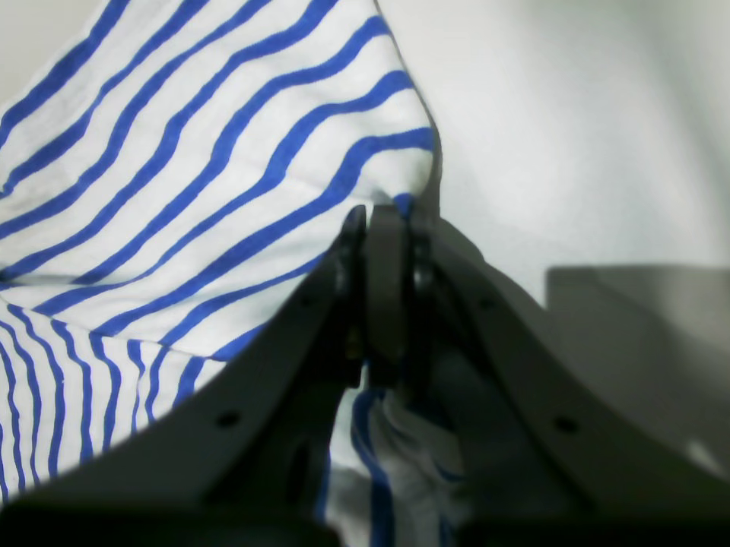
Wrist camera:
Q: Let me know the depth of point <214, 63>. In centimeters, please. Reply in plain English.
A: I'd estimate 15.3 cm.
Q: Tell me: point <664, 254> or point <128, 482>, which is nearer the camera? Reply in plain English.
A: Pretty sure it's point <128, 482>.
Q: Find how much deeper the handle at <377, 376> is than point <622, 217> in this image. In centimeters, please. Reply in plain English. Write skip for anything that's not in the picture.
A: skip
Q: Estimate the true distance between the T-shirt at <195, 151> and point <693, 183>. In centimeters, please. Reply in plain English. Write skip for anything that's not in the picture.
A: I get 15.7 cm.
